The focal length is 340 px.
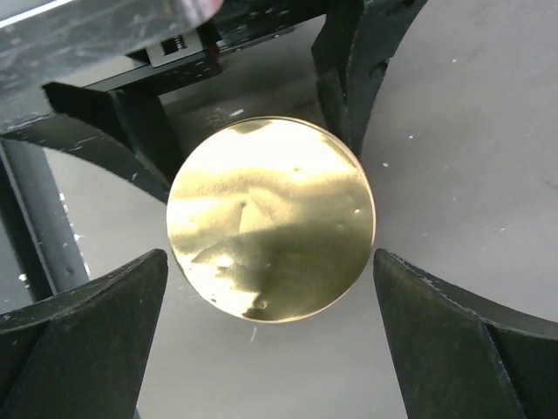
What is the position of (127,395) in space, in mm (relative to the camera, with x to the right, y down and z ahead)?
(-49, 59, 110)

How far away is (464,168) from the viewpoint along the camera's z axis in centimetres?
19.5

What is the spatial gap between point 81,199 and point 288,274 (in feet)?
0.481

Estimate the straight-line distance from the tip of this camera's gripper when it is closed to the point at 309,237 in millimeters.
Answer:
25

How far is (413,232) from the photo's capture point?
203 mm

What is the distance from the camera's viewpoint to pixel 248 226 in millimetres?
134

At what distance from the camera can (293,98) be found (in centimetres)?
19.3

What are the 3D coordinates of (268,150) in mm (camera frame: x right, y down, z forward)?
(-4, -23, 129)

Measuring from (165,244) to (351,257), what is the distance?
0.408 feet

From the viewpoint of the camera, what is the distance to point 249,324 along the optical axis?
21.6cm

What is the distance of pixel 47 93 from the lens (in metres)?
0.092

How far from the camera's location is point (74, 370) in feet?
0.265

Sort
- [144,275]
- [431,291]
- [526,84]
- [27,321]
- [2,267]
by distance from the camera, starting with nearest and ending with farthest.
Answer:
1. [27,321]
2. [431,291]
3. [144,275]
4. [526,84]
5. [2,267]

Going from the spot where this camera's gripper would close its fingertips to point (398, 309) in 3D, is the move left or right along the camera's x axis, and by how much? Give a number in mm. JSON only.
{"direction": "right", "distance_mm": 45}

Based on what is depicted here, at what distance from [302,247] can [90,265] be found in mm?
152

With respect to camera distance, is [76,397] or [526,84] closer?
[76,397]

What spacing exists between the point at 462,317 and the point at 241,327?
0.524ft

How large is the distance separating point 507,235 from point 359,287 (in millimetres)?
93

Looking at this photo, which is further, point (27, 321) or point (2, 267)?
point (2, 267)

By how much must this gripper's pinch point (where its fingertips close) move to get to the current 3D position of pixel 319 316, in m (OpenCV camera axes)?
(0.029, 0.045, 0.064)

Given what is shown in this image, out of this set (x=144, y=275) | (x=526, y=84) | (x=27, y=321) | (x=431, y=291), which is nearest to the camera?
(x=27, y=321)

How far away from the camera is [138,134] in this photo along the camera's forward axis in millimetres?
135

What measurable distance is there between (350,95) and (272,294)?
0.276 feet

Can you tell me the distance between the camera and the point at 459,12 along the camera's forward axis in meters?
0.182

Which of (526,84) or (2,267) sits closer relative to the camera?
(526,84)

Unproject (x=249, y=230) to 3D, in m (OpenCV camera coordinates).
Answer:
(-0.011, 0.007, 0.134)

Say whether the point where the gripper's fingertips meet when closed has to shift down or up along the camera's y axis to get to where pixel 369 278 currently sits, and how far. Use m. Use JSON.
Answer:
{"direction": "down", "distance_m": 0.020}
